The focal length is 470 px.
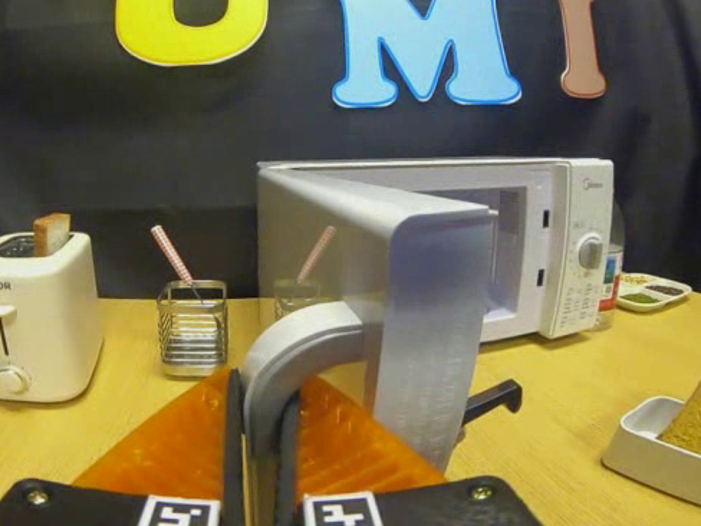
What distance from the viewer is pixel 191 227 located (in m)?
0.74

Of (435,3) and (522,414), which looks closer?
(522,414)

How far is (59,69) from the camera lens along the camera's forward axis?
24.58 inches

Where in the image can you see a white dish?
[657, 462]

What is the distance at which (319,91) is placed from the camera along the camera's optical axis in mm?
725

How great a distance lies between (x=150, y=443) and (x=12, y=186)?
80.6 cm

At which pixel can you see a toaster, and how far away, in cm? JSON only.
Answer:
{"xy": [22, 314], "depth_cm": 33.7}

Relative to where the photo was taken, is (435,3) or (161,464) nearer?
(161,464)

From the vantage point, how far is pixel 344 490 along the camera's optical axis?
0.291 feet

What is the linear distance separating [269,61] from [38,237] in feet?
1.67

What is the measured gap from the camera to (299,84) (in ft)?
2.35

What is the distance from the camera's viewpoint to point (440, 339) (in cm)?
13.5

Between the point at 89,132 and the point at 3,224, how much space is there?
0.26 m

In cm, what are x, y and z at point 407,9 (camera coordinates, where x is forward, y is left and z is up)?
(71.1, -12.1, 49.8)

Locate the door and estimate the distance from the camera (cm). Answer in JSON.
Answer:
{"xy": [397, 285], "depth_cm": 12.5}

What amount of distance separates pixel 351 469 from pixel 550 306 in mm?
492

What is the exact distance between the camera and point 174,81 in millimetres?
677

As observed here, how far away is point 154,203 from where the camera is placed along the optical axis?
722 millimetres

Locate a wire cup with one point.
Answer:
(191, 326)

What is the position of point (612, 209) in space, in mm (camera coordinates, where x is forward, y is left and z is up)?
(532, -338, 61)

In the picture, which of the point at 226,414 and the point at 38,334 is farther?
the point at 38,334

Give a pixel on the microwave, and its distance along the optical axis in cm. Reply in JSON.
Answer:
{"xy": [566, 243], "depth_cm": 50.0}
